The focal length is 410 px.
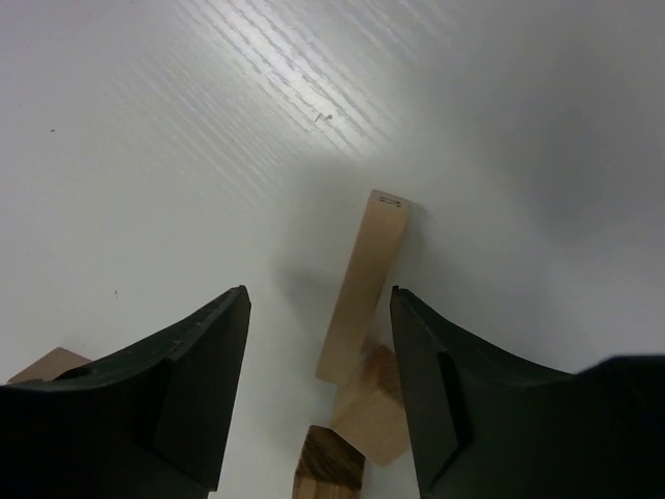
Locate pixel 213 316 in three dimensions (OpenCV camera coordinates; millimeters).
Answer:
(-35, 19, 115)

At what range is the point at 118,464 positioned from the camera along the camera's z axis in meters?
0.06

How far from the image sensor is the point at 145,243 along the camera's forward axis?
18.2cm

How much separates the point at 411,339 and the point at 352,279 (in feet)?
0.13

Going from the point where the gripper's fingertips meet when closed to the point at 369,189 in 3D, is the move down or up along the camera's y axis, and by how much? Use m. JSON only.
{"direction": "up", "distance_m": 0.042}

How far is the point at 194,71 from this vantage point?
0.15m

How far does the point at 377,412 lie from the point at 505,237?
0.08m

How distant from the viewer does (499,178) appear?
5.80 inches

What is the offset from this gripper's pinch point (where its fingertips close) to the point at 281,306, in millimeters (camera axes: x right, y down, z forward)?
(-18, 6, 31)

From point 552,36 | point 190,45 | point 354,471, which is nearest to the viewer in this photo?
point 552,36

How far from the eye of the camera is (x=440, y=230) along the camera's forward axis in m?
0.16

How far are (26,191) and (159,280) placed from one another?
0.07m

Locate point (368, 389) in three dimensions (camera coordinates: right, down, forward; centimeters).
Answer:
(1.2, 5.3, 15.5)

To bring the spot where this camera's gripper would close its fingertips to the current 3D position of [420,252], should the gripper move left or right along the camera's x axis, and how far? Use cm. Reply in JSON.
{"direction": "right", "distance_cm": 4.0}

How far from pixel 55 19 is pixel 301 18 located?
98 millimetres

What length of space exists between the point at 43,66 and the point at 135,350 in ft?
0.47

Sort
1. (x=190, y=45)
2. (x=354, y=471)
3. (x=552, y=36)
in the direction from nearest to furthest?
(x=552, y=36) < (x=190, y=45) < (x=354, y=471)

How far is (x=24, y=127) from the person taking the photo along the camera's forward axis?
6.83 inches

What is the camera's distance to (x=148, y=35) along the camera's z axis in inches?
5.99

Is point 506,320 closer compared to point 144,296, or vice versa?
point 506,320

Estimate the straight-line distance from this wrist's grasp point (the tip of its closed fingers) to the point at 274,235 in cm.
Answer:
3.7

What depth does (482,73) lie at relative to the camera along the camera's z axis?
13.7 centimetres

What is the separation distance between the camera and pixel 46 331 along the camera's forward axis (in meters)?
0.21

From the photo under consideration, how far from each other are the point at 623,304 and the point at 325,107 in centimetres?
13.6

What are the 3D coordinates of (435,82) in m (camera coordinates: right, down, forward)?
(0.035, -0.058, 0.141)

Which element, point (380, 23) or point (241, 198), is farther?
point (241, 198)

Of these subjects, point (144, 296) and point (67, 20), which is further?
point (144, 296)
